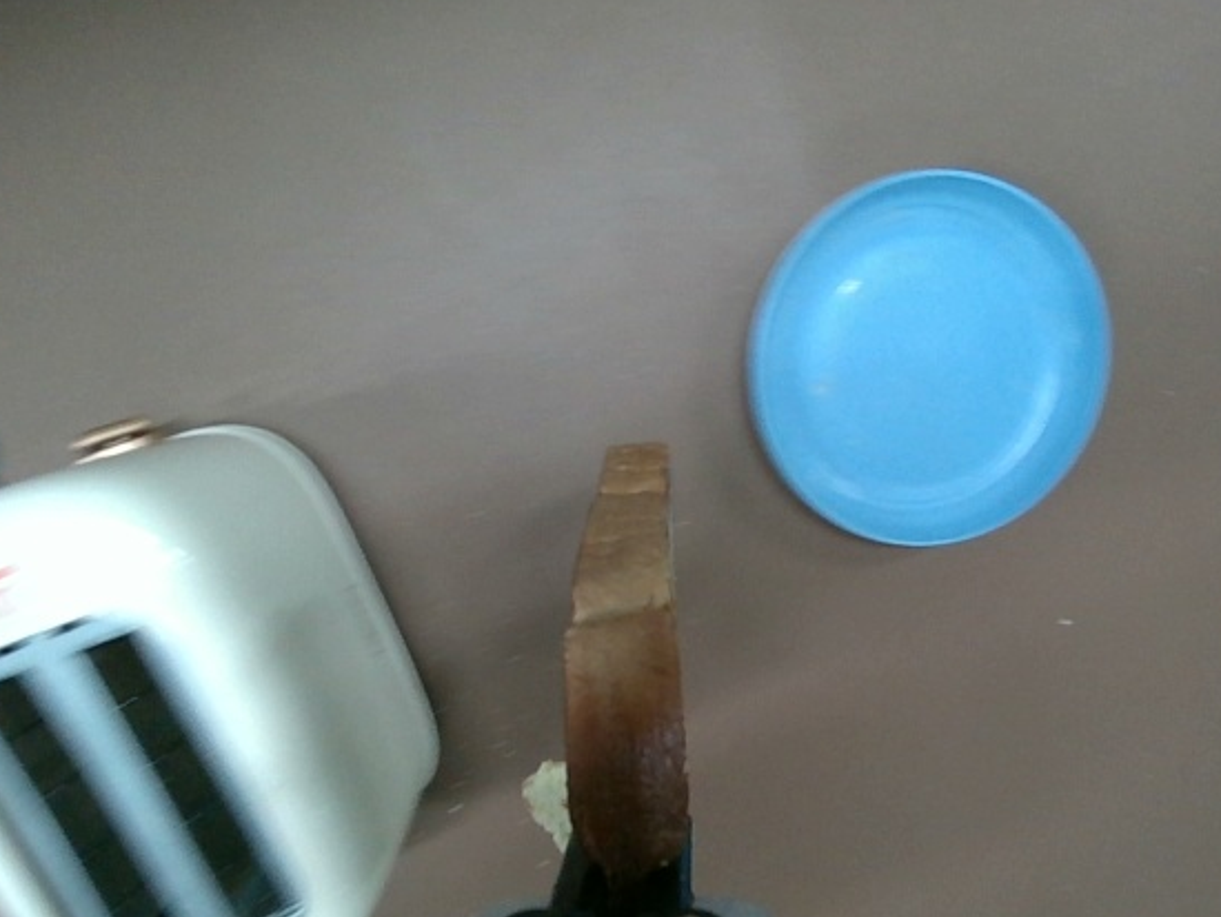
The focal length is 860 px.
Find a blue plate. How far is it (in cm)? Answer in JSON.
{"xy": [931, 356], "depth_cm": 47.7}
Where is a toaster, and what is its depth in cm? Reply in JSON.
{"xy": [212, 660], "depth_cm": 30.9}
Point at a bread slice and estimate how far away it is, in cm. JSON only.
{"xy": [627, 660], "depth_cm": 14.0}
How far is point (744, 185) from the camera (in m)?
0.453
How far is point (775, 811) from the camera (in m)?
0.535
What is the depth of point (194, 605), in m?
0.306
